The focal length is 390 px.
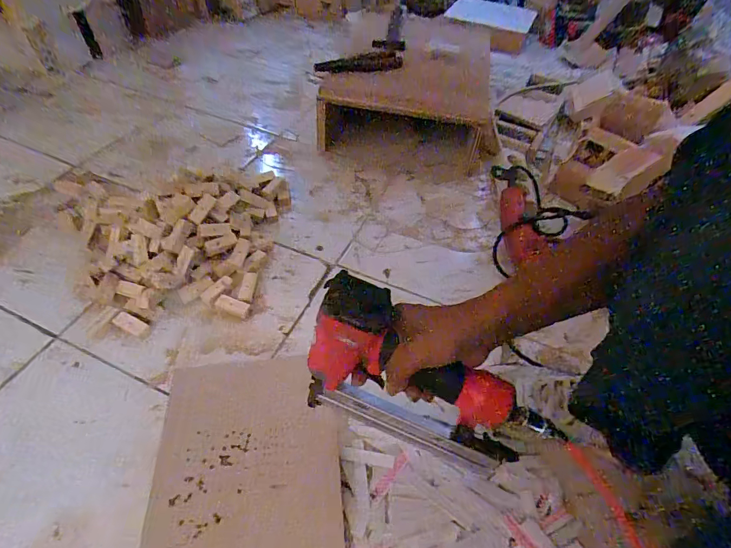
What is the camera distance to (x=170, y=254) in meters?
0.62

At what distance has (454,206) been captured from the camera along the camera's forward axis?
31.08 inches

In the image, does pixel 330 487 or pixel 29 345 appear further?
pixel 29 345

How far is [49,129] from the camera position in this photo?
817mm

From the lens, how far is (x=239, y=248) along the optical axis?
0.66 meters

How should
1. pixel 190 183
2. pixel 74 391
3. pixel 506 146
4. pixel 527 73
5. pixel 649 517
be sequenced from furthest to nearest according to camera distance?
pixel 527 73, pixel 506 146, pixel 190 183, pixel 74 391, pixel 649 517

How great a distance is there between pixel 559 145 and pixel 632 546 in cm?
80.6

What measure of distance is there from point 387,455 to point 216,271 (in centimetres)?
37.6

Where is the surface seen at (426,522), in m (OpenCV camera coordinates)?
(0.066, 0.269, 0.426)

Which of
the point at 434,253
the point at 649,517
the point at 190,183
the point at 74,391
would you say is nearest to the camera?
the point at 649,517

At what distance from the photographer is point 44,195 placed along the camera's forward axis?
2.392 ft

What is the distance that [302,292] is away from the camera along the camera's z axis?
641 millimetres

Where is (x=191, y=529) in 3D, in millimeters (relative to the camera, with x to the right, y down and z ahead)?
(-183, 269, 414)

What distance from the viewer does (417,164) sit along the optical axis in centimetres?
88.7

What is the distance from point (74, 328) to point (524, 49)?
4.344ft

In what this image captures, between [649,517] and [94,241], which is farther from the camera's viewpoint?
[94,241]

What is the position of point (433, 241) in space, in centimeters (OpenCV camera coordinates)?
(12.6, -6.0, 73.2)

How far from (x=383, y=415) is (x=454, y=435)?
3.08 inches

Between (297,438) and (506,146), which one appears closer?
(297,438)

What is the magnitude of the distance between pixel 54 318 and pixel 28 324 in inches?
1.25

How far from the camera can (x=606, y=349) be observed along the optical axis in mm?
428

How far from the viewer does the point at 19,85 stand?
2.631ft

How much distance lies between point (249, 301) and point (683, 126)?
85.1 cm
